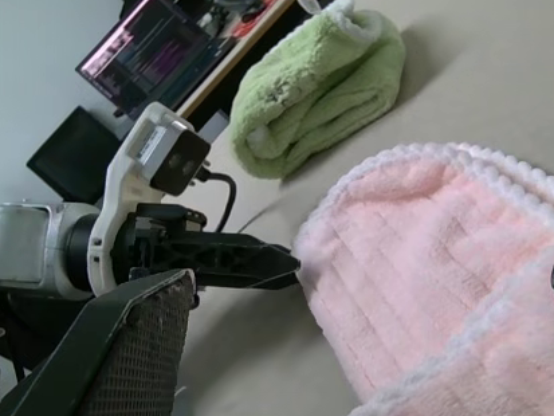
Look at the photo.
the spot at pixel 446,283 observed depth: 21.0 cm
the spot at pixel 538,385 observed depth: 14.1 cm
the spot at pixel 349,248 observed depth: 27.3 cm
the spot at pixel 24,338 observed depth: 35.1 cm
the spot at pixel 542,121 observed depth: 25.1 cm
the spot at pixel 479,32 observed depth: 35.9 cm
